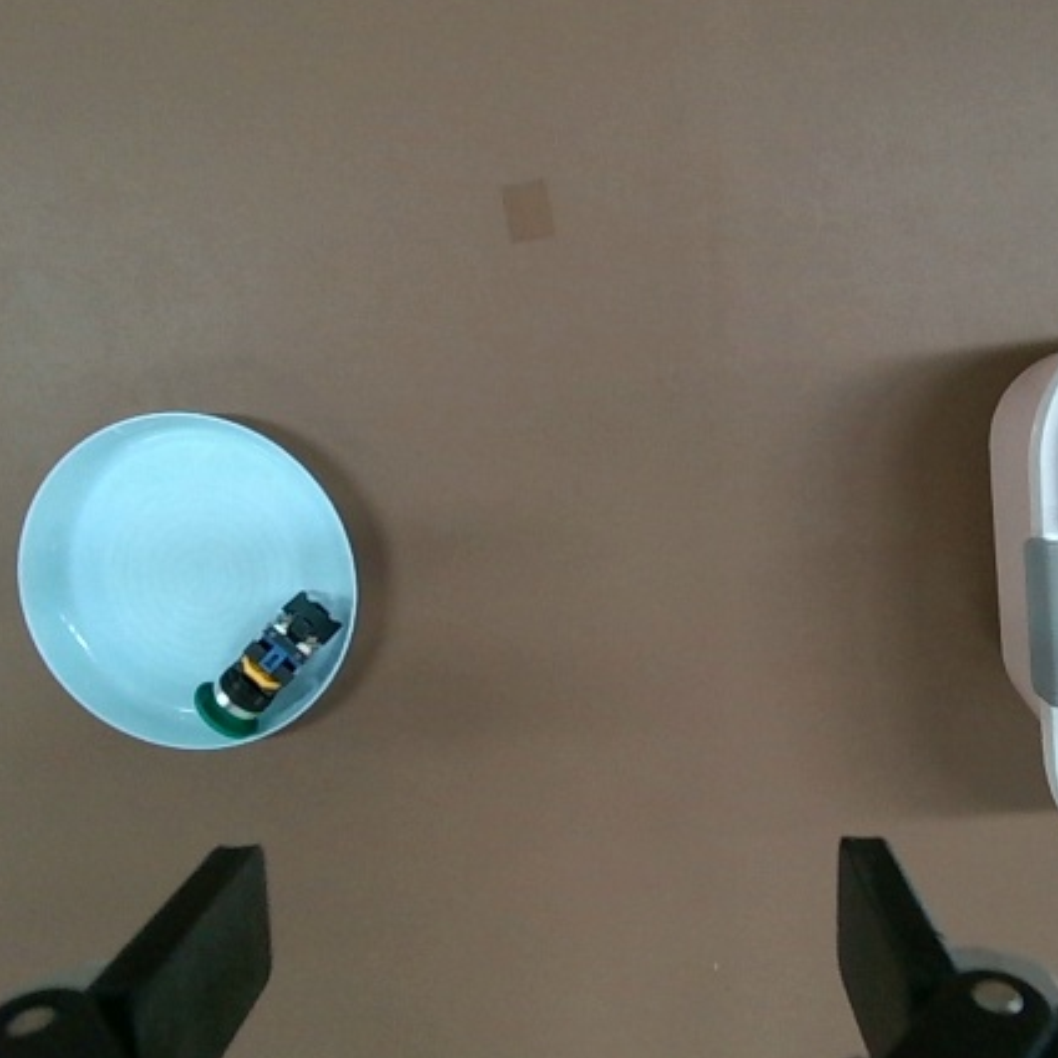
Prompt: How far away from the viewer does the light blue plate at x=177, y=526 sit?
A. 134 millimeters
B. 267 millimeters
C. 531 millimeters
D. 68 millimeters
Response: C

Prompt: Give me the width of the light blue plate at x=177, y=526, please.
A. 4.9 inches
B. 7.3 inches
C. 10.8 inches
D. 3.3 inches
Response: B

